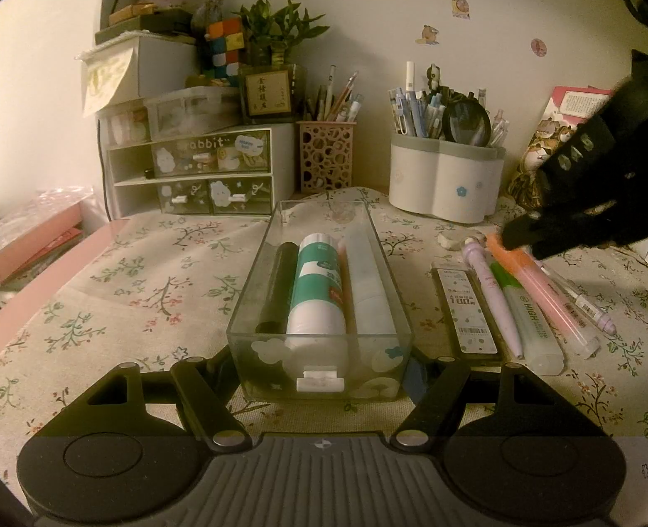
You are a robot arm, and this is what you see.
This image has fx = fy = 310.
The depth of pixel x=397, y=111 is 0.300 metres.
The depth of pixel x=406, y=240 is 0.282 metres.
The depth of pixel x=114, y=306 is 0.184 metres.
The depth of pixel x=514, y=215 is 0.340 metres.
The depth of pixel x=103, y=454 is 0.043 metres.
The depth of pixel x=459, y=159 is 0.284 metres.
